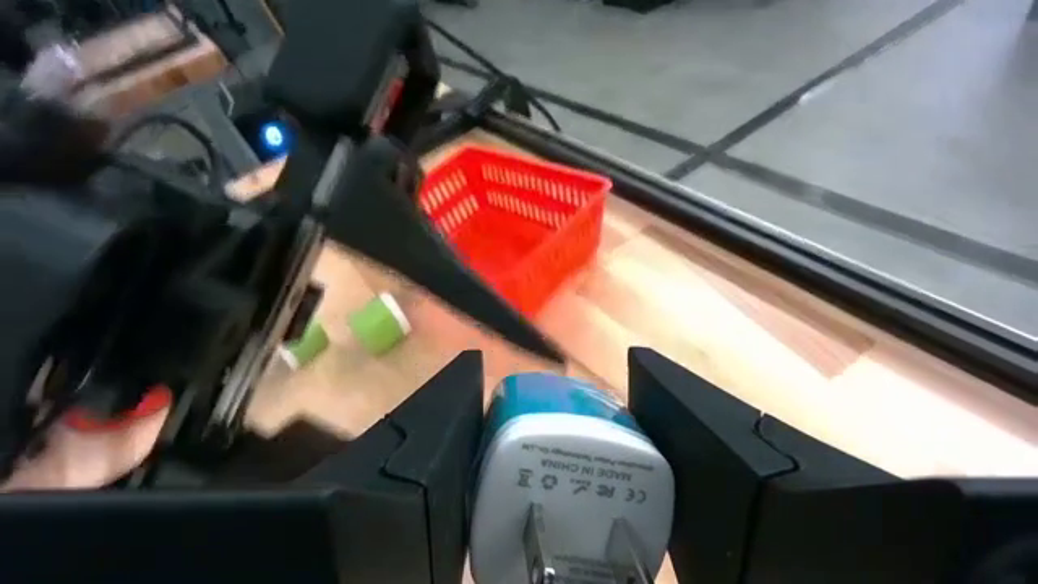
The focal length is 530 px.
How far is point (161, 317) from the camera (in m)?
0.123
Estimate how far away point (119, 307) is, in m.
0.122
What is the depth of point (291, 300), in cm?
14.9
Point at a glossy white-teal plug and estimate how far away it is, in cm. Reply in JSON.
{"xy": [565, 471], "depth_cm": 7.6}
